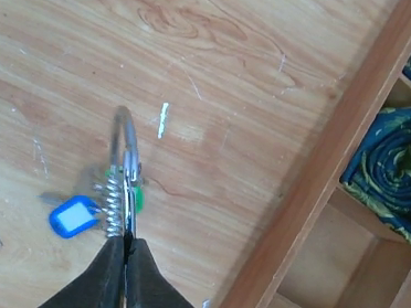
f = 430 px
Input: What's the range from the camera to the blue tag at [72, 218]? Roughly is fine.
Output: The depth is 26 cm.
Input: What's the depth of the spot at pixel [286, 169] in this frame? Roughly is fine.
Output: It's 34 cm away.
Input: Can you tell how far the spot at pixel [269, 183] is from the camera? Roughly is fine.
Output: The camera is 34 cm from the spot at pixel [269, 183].
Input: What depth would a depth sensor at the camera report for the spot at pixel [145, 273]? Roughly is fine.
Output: 10 cm from the camera.
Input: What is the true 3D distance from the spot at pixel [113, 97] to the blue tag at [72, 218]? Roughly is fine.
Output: 9 cm or so.
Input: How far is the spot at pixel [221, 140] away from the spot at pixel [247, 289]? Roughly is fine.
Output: 11 cm
